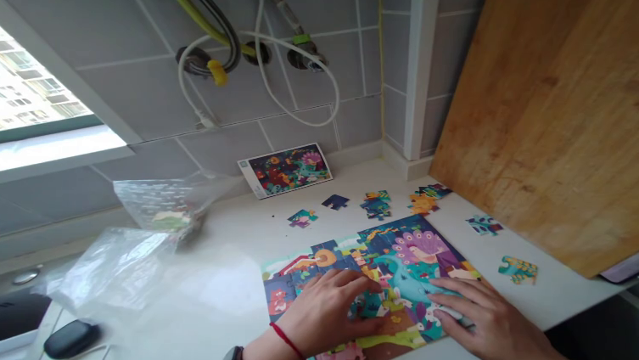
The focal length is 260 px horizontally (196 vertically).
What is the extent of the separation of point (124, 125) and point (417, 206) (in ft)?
1.81

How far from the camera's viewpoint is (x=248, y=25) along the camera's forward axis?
0.43m

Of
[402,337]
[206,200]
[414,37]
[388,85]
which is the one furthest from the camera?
[206,200]

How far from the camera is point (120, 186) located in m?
0.44

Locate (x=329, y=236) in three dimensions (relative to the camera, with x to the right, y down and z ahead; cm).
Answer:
(2.2, 14.0, 49.0)

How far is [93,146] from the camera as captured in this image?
1.650 ft

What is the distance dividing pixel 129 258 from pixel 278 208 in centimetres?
26.1

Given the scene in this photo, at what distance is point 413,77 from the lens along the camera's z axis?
1.373 feet

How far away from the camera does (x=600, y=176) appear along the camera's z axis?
0.27 m

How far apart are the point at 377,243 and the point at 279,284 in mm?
181

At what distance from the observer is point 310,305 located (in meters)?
0.31

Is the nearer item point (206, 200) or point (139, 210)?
point (139, 210)

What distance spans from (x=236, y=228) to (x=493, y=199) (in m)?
0.50

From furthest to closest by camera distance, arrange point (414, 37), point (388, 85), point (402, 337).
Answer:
point (388, 85) > point (414, 37) > point (402, 337)

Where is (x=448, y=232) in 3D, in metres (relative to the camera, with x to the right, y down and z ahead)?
(0.233, 0.124, 0.440)

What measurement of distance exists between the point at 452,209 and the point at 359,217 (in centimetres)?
18.4

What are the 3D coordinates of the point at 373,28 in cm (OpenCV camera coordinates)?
(9.8, -34.9, 46.1)

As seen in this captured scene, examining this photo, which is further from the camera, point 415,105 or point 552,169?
point 415,105

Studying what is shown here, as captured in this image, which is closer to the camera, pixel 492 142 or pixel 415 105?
pixel 492 142

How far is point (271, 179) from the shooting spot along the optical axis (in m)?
0.61

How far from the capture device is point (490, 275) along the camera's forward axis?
14.20 inches

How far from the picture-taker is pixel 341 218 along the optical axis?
0.53 metres

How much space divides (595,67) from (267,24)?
43.8 cm
